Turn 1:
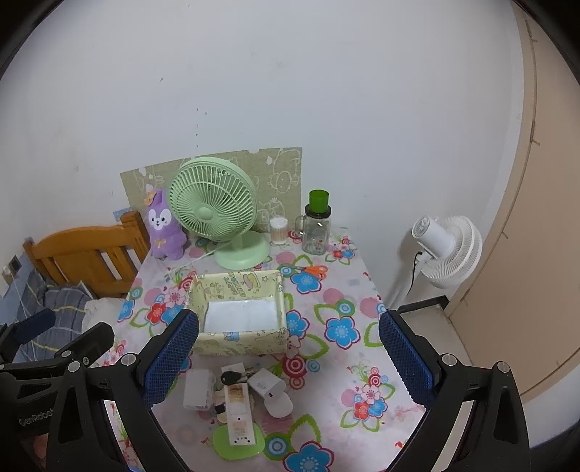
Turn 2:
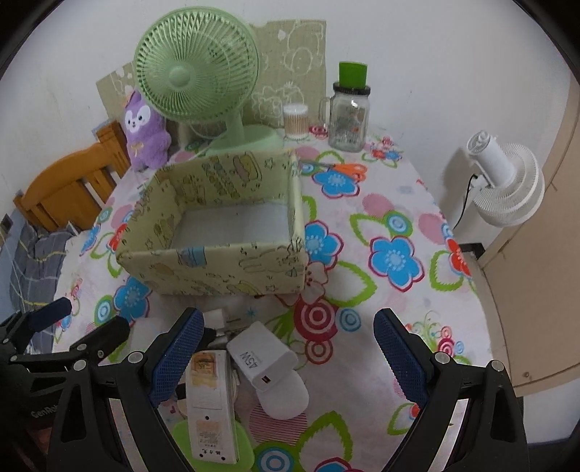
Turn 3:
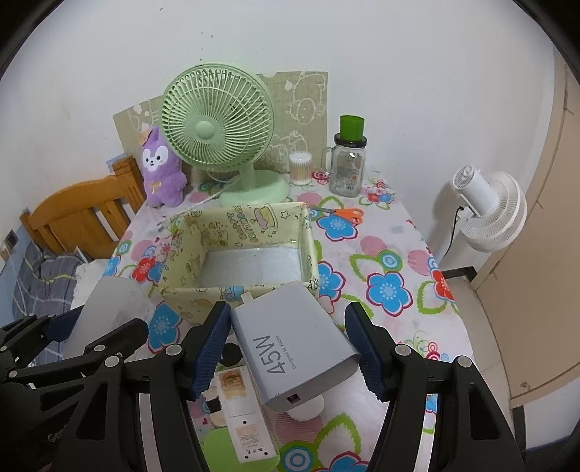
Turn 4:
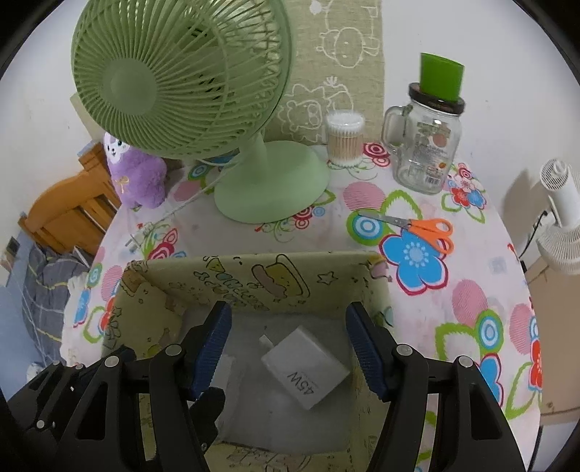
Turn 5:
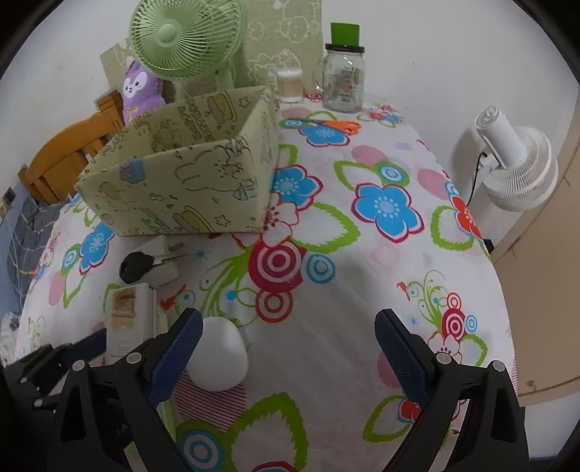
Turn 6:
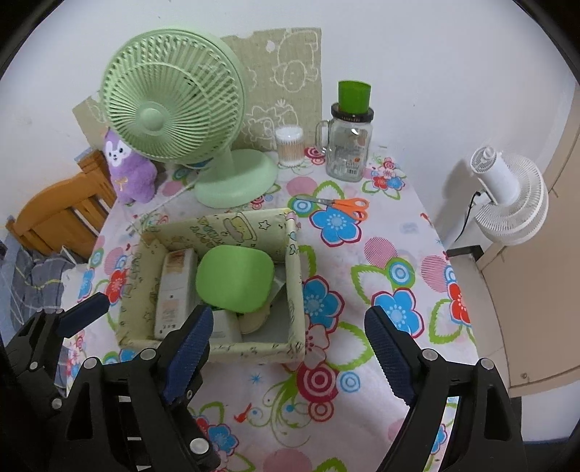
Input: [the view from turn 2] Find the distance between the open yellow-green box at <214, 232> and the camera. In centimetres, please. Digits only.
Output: 31
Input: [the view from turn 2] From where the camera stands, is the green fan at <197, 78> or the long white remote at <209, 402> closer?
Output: long white remote
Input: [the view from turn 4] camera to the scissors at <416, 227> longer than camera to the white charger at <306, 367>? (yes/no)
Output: yes
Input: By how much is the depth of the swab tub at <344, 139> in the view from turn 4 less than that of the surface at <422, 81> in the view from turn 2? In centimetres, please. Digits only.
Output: 10
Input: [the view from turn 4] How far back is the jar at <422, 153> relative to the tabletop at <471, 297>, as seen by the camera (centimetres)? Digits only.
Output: 4
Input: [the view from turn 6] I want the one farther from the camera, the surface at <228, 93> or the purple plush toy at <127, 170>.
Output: purple plush toy at <127, 170>
